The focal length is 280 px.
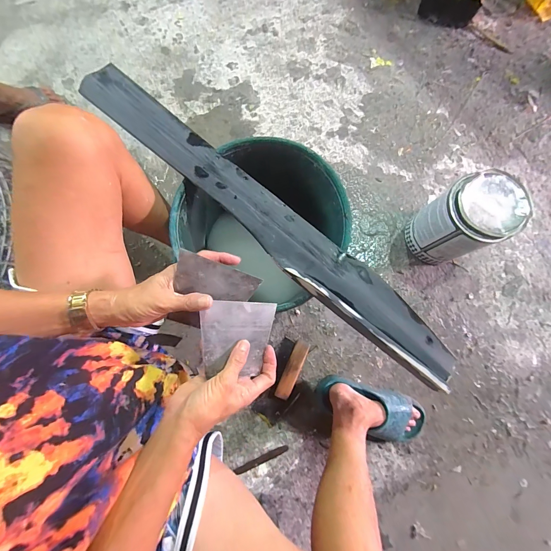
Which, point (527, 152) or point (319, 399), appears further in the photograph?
point (527, 152)

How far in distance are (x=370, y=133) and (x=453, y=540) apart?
1.11 meters

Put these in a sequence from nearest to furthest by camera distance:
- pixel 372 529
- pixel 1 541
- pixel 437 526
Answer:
pixel 1 541 < pixel 372 529 < pixel 437 526

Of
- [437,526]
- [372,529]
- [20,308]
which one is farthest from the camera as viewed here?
[437,526]

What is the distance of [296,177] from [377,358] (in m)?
0.51

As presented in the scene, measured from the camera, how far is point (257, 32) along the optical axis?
937mm

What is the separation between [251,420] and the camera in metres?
0.72

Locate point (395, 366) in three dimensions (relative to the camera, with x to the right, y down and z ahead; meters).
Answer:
(0.316, 0.241, 0.748)

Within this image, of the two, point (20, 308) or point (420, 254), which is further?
point (420, 254)

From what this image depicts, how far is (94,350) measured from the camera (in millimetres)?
331

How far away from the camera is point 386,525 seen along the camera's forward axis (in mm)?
689

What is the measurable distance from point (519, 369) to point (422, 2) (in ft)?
3.85

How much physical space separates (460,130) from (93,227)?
104.1 centimetres

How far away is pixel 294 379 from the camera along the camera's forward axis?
713mm

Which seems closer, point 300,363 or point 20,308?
point 20,308

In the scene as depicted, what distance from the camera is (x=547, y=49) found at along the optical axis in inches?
37.60

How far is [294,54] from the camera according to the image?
0.93 m

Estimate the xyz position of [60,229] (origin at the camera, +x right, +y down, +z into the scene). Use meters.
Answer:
(-0.275, -0.059, 0.361)

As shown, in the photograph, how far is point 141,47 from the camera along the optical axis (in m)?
0.92

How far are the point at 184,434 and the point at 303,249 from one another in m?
0.29

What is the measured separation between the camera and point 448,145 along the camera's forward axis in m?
0.88

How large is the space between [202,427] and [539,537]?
3.117 ft

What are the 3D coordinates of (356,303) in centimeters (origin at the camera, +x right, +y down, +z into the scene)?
(12.4, 4.3, 43.1)
